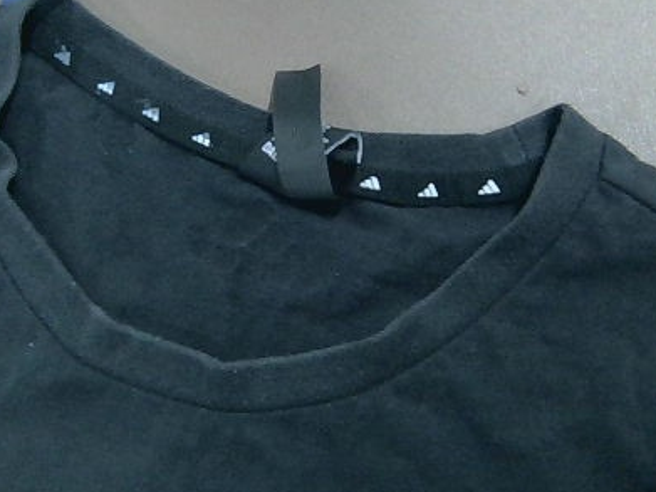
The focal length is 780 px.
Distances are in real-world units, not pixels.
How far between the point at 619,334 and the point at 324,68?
0.129m

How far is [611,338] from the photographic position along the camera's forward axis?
23.5cm

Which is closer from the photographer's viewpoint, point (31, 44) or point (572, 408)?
point (572, 408)

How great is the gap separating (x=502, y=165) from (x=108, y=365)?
0.139m

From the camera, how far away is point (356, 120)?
26.3 cm

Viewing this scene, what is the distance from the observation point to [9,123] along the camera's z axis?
0.861ft

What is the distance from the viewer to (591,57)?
26.6 cm

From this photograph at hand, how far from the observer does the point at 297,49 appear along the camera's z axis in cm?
27.0

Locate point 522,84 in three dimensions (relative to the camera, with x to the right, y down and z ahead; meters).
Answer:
(0.066, -0.055, 0.264)

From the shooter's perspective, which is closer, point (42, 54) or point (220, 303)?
point (220, 303)

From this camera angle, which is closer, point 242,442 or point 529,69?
point 242,442

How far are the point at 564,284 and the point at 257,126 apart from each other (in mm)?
110

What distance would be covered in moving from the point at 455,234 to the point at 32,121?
0.148 meters

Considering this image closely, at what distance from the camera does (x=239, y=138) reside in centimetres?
25.7

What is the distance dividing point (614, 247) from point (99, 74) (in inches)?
7.07

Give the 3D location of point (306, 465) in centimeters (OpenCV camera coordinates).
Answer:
(-0.6, 6.4, 22.9)

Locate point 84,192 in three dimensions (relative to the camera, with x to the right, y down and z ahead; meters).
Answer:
(-0.081, -0.018, 0.256)

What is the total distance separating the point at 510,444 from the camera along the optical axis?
8.98 inches

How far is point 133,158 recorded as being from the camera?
25.9 cm

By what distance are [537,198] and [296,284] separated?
79mm

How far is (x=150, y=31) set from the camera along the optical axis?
0.274 metres
